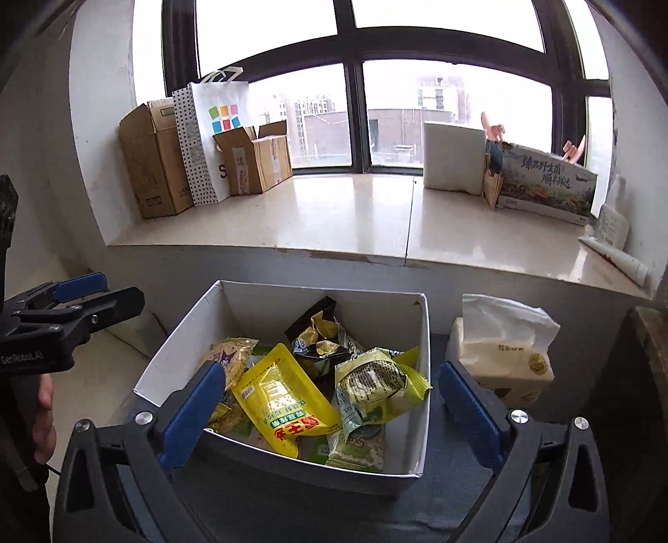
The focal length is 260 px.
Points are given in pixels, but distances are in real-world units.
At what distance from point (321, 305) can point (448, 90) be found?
0.789 meters

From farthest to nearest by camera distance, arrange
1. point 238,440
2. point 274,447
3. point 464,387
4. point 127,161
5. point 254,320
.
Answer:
point 127,161, point 254,320, point 238,440, point 274,447, point 464,387

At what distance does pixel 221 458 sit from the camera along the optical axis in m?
0.249

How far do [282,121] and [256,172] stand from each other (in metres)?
0.273

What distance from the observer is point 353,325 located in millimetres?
330

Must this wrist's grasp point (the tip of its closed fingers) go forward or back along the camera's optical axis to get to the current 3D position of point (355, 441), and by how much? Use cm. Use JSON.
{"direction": "forward", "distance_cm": 7.9}

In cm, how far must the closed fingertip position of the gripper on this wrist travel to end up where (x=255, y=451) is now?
11.3

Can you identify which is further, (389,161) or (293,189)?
(389,161)

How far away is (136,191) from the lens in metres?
0.667

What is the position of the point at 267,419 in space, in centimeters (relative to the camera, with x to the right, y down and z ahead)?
(-6.3, 13.2, 23.0)

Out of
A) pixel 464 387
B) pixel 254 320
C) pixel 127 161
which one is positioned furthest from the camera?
pixel 127 161

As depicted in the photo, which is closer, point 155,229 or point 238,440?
point 238,440

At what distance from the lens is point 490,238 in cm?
37.0

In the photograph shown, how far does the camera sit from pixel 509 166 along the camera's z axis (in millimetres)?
426

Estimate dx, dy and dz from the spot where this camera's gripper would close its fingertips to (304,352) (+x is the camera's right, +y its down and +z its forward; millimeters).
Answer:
(-30, 37, 157)

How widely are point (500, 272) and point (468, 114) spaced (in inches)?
25.15

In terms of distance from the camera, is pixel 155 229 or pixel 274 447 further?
pixel 155 229

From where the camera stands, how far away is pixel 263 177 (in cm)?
68.9

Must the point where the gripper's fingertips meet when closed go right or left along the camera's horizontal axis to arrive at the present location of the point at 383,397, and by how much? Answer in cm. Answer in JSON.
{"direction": "right", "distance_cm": 4.6}

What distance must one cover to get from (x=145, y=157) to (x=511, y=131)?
46.12 inches

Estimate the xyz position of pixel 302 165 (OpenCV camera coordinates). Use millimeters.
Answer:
(-101, -460, 876)

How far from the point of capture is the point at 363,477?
0.146 m

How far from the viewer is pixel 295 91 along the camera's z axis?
70.0cm

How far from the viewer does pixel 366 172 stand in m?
0.796

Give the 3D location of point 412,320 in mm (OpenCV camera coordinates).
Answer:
(102, 40, 302)

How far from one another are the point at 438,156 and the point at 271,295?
20.77 inches

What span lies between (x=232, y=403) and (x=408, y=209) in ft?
1.516
